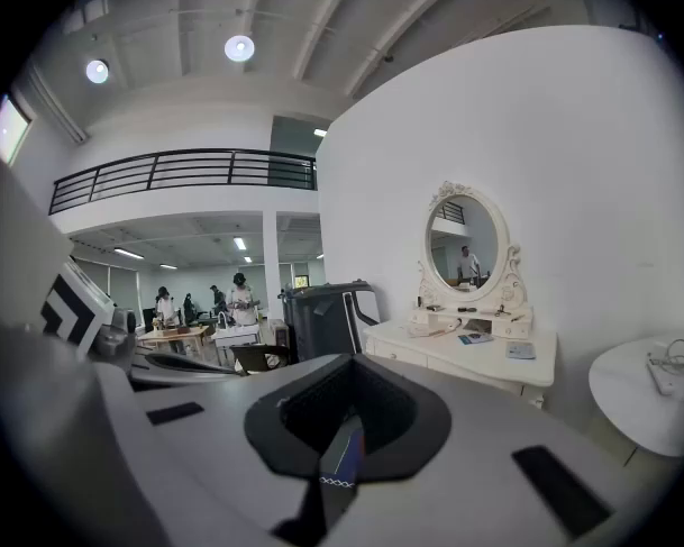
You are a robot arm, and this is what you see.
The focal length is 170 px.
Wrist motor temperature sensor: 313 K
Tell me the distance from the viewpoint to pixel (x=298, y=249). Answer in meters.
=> around 4.77 meters
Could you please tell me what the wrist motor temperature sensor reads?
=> The wrist motor temperature sensor reads 313 K.
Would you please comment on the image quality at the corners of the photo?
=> Dark, with fisheye vignetting
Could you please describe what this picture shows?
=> A fisheye view of a large white room with a vanity against a curved wall, a dark bin beside it, people working at tables in the background under a railed balcony, and part of a grey and black robot device in the foreground.
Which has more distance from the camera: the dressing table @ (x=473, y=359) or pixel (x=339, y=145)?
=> pixel (x=339, y=145)
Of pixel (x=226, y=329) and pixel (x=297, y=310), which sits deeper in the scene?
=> pixel (x=226, y=329)
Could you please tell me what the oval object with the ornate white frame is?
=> A mirror
